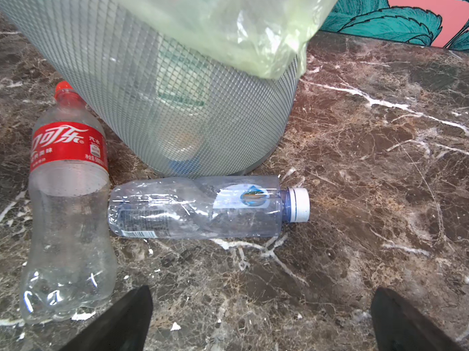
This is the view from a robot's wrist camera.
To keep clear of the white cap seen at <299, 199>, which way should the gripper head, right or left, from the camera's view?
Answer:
Left.
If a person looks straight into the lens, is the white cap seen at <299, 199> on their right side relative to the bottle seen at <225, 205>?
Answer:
No.
